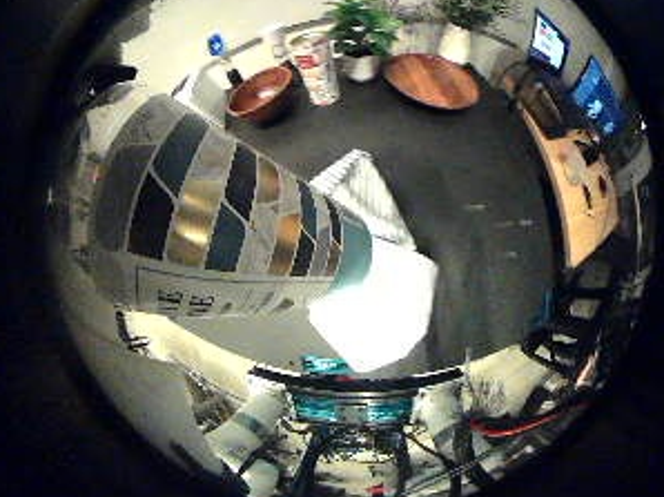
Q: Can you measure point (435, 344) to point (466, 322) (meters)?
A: about 0.072 m
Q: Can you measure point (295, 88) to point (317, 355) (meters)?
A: about 0.686 m
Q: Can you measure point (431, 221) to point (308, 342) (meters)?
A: about 0.324 m
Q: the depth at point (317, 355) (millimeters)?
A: about 310 mm
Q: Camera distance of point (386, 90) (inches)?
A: about 11.4 in
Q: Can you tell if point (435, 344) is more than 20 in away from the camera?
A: nope
